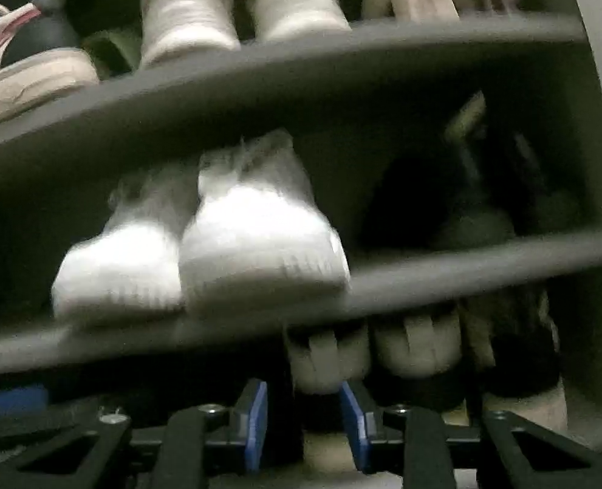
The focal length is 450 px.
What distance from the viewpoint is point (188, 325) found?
1.017ft

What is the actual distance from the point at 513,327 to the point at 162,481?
378mm

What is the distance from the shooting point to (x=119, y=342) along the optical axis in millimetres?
310

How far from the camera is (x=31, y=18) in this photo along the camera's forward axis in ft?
0.976

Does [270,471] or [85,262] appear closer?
[85,262]

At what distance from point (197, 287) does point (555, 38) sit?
1.159ft

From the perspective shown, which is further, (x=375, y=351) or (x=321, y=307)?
(x=375, y=351)

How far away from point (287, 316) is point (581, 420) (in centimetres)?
32.2

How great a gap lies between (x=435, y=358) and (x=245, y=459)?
1.011ft

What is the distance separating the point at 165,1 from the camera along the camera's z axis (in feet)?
1.033

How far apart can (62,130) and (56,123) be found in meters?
0.023

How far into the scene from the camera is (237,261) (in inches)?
10.68

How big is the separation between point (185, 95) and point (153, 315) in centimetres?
16.8

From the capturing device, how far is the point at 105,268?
0.931 ft

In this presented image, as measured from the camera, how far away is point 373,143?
55.1cm

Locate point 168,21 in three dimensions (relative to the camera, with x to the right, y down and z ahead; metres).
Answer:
(-0.100, -0.174, 0.309)

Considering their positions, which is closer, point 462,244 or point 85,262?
point 85,262

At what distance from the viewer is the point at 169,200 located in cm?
34.9

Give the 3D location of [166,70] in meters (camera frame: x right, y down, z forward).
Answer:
(-0.095, -0.126, 0.296)

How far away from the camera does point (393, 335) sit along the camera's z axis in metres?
0.367

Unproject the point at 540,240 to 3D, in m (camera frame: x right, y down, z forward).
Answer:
(0.205, -0.009, 0.351)
